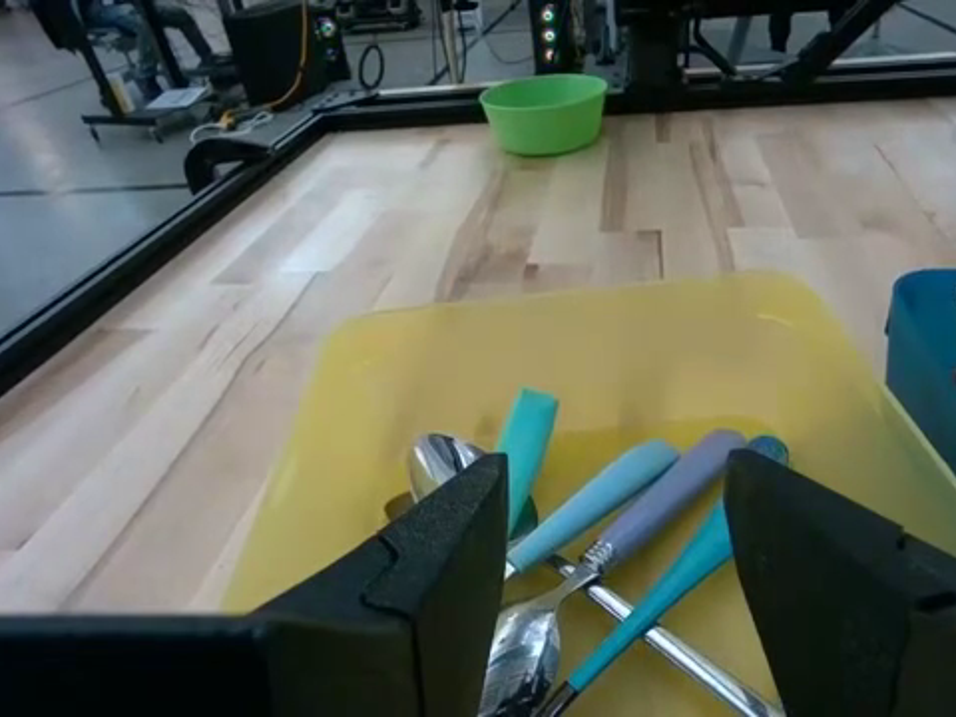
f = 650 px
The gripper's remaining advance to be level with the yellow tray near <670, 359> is 15.0 centimetres.
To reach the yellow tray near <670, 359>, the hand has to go right.
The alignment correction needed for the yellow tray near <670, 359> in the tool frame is 3.4 centimetres right and 3.2 centimetres down.
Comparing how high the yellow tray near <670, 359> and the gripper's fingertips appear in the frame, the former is higher.
